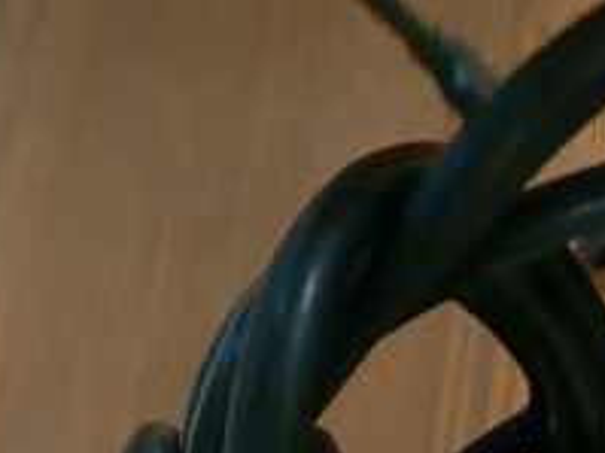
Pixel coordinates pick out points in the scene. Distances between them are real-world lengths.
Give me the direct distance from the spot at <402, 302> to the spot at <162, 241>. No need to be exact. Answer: That's roughly 40 centimetres.
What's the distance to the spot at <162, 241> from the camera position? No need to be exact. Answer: That's 49 centimetres.
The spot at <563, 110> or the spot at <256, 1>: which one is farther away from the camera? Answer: The spot at <256, 1>.
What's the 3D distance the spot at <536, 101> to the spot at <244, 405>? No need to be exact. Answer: Estimated: 4 centimetres.
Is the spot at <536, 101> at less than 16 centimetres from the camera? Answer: yes
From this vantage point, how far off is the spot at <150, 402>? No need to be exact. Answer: The spot at <150, 402> sits about 46 centimetres away.
